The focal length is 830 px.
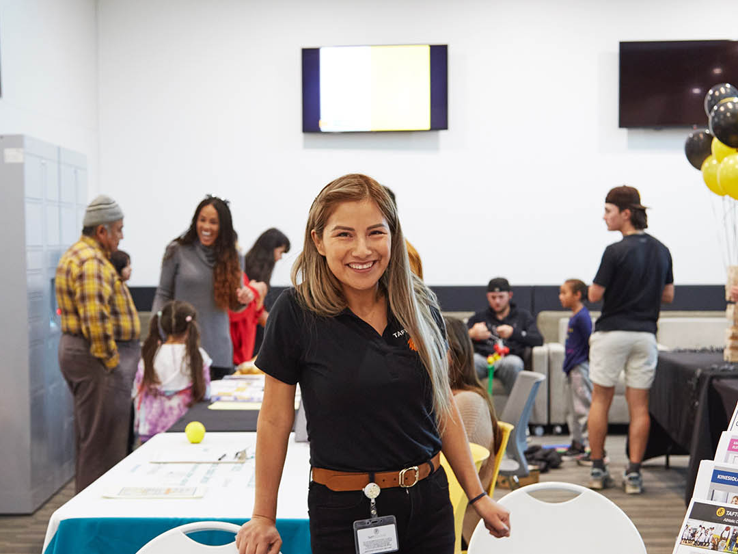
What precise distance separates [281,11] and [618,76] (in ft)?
9.03

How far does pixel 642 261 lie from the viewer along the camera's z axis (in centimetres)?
422

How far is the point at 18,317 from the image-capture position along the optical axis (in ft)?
13.5

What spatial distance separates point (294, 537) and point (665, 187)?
18.1 feet

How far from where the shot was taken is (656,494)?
14.1ft

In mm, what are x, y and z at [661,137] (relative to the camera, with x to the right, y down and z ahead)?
(2330, -1110, 6539)

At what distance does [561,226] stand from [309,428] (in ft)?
17.7

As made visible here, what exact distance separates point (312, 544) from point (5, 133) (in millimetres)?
4428

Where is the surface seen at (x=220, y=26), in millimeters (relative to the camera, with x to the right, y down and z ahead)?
(-1196, -2020, 6781)

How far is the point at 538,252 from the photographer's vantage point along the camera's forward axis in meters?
6.70

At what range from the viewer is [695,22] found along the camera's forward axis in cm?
651

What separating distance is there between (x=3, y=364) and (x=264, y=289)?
1.54 metres

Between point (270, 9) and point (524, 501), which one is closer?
point (524, 501)

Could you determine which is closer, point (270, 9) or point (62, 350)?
point (62, 350)

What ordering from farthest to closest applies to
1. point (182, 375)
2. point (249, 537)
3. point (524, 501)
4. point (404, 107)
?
point (404, 107) → point (182, 375) → point (524, 501) → point (249, 537)

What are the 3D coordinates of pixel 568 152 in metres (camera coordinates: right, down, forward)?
(1.61, -1.00, 6.63)

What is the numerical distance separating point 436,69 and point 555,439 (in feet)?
9.83

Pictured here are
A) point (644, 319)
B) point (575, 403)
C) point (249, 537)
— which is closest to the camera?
point (249, 537)

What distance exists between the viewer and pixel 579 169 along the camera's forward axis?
6625 millimetres

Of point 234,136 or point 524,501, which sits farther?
point 234,136

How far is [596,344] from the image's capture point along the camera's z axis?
4384mm

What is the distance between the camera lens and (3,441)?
4.15 m

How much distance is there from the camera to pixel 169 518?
1.90m
